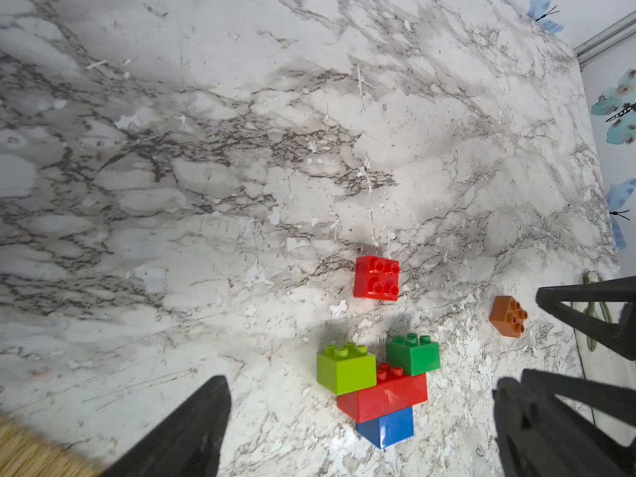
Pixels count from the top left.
If my eyes are on the green brick at x=346, y=367 and I'm where the camera is, should I glance left or right to spot the orange brick at x=508, y=317?
Answer: Right
If the arm carries something sideways from the blue brick at x=388, y=429 to the orange brick at x=508, y=317, which direction does it move across the picture, left or right?
Answer: Right
If you set aside whichever of the orange brick at x=508, y=317 and the blue brick at x=388, y=429 is farther from the camera, is the blue brick at x=388, y=429 what remains?
Answer: Yes
Suppose a cable pulls the blue brick at x=388, y=429 and the orange brick at x=508, y=317 toward the lens at the same speed. Does the orange brick at x=508, y=317 arrive first?
Answer: No
